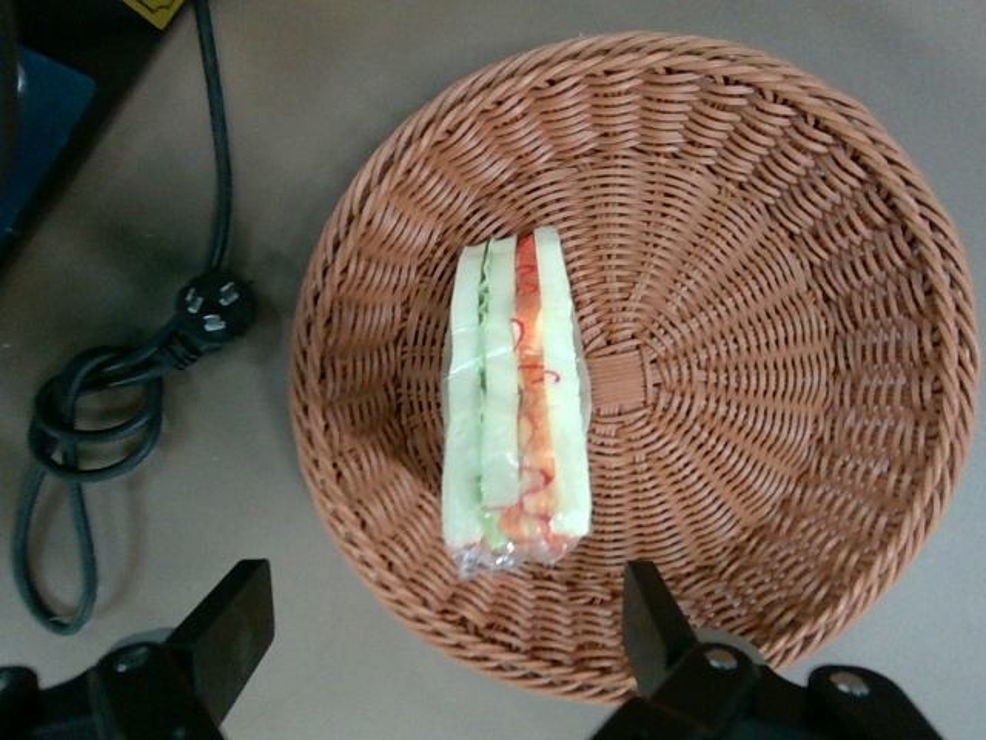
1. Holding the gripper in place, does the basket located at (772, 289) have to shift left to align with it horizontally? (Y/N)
Y
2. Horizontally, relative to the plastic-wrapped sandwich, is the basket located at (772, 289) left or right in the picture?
right
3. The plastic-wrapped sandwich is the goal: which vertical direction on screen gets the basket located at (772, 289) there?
down
